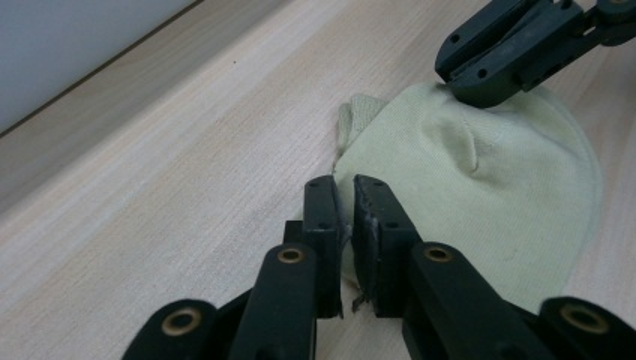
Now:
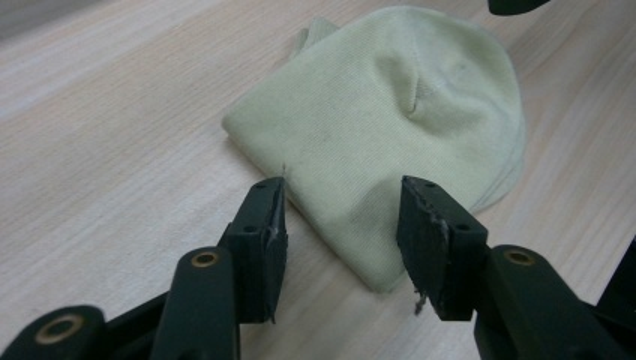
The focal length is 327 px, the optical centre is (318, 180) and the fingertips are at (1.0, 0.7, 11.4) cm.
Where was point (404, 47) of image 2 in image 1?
[448, 112]
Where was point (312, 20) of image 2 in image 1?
[352, 95]
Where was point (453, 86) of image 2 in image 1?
[512, 136]
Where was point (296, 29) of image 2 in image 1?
[334, 101]
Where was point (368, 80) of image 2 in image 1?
[421, 152]
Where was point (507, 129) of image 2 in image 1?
[581, 168]
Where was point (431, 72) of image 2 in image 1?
[485, 129]
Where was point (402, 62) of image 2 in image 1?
[452, 126]
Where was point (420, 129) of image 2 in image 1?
[488, 187]
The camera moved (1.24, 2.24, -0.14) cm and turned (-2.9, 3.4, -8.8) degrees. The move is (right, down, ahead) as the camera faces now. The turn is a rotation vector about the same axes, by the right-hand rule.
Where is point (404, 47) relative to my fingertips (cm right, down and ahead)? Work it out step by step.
In image 1: (448, 112)
Lens distortion: small
Without the rotation = (448, 112) rotated by (2.9, -3.4, 8.8) degrees = (437, 115)
Disparity in y = 115 - 47 = 68 px
Pixels from centre = 115 - 180 = -65 px
Depth = (focal length · move down - pixels from centre · move ahead) / disparity = (327 · 2.24 - (-65) · (-0.14)) / 68 = (732.48 - 9.1) / 68 = 723.38 / 68 = 10.6 cm
Right of the camera = (x - centre x) · depth / focal length = (404 - 318) · 10.6 / 327 = 2.8 cm
Down from the camera = (y - centre y) · depth / focal length = (47 - 180) · 10.6 / 327 = -4.3 cm
Offset = (right, down, depth) - fingertips = (2.8, -4.3, 10.6) - (1.0, 0.7, 11.4) = (1.8, -5.0, -0.8) cm
Would the fingertips close on that exact spot? no
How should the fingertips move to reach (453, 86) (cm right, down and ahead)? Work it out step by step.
In image 1: (512, 136)
Lens distortion: small
Without the rotation = (512, 136) rotated by (2.9, -3.4, 8.8) degrees = (493, 149)
Disparity in y = 149 - 86 = 63 px
Pixels from centre = 149 - 180 = -31 px
Depth = (focal length · move down - pixels from centre · move ahead) / disparity = (327 · 2.24 - (-31) · (-0.14)) / 63 = (732.48 - 4.34) / 63 = 728.14 / 63 = 11.6 cm
Right of the camera = (x - centre x) · depth / focal length = (453 - 318) · 11.6 / 327 = 4.8 cm
Down from the camera = (y - centre y) · depth / focal length = (86 - 180) · 11.6 / 327 = -3.3 cm
Offset = (right, down, depth) - fingertips = (4.8, -3.3, 11.6) - (1.0, 0.7, 11.4) = (3.8, -4.0, 0.2) cm
Would the fingertips close on that exact spot? no
